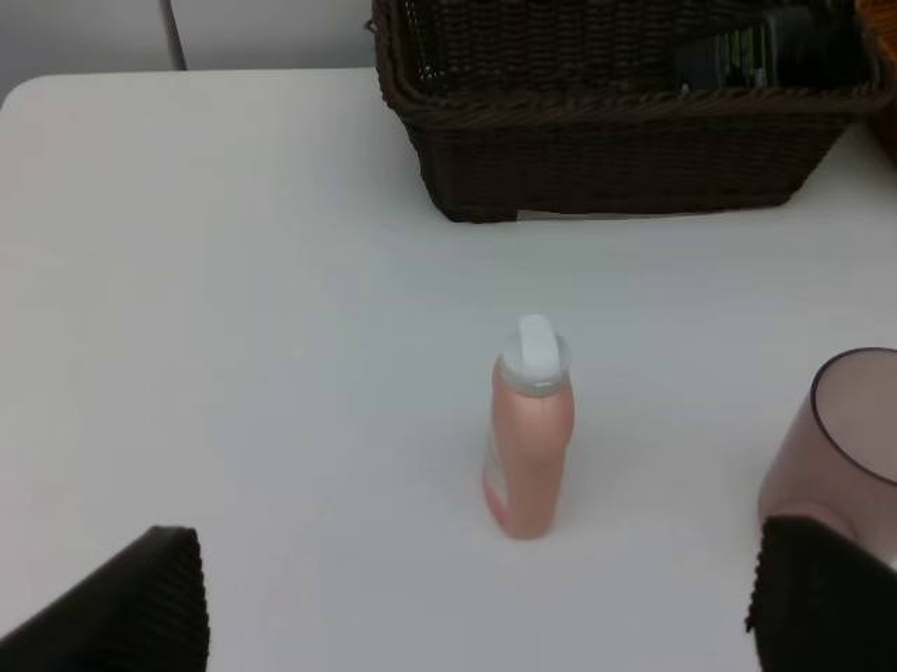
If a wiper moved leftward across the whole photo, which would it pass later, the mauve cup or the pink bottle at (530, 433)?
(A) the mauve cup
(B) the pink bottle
B
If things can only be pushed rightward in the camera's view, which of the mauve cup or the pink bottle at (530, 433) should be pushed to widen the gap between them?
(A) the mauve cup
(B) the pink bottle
A
